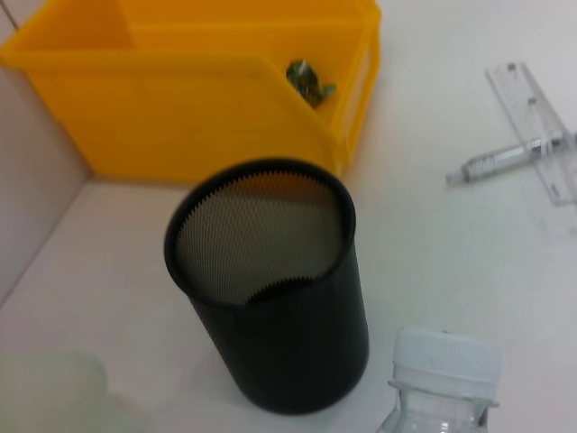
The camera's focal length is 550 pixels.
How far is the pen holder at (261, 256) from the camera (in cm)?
27.7
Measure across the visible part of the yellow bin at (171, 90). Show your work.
Actual span ≈ 22.6 cm
Edges: (38, 91), (371, 91)
Apparent span = 371 - 38 = 333 px
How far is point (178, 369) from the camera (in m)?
0.313
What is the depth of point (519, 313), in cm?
29.5
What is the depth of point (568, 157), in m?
0.348
